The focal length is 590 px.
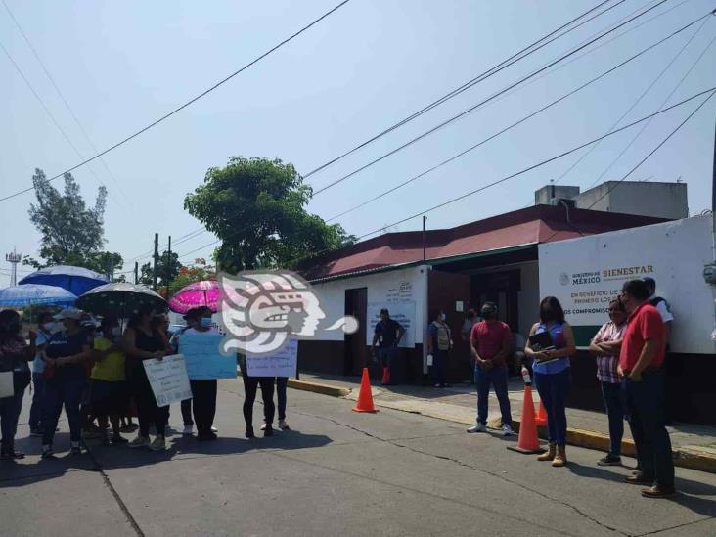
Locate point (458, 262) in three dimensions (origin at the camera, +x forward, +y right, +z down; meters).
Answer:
(14.65, 2.47, -0.14)

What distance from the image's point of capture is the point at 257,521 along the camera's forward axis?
4535mm

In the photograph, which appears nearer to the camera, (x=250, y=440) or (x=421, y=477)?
(x=421, y=477)

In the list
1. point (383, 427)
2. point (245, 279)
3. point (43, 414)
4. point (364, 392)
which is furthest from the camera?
point (245, 279)

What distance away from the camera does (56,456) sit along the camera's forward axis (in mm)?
6887

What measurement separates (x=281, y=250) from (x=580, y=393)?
664 inches

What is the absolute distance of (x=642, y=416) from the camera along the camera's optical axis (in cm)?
535

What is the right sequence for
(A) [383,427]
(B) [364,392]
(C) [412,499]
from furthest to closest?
1. (B) [364,392]
2. (A) [383,427]
3. (C) [412,499]

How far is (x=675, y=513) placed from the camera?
4.82m

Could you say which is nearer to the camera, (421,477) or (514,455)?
(421,477)

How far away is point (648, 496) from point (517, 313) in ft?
34.4

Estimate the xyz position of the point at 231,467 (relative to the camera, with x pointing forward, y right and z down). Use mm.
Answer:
(6312, -1346, 2109)

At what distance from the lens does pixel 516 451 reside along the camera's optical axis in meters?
7.12

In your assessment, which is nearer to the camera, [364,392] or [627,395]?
[627,395]

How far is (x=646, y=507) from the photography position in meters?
4.96

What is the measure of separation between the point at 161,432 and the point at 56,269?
700 centimetres

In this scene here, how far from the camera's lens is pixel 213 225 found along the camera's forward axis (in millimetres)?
23844

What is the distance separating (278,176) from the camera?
24094 mm

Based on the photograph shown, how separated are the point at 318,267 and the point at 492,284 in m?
7.14

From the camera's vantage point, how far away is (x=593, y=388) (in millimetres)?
9570

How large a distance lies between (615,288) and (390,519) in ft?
20.2

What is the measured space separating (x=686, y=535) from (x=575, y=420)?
179 inches

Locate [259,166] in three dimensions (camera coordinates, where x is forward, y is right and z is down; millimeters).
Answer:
(24109, -3988, -4127)
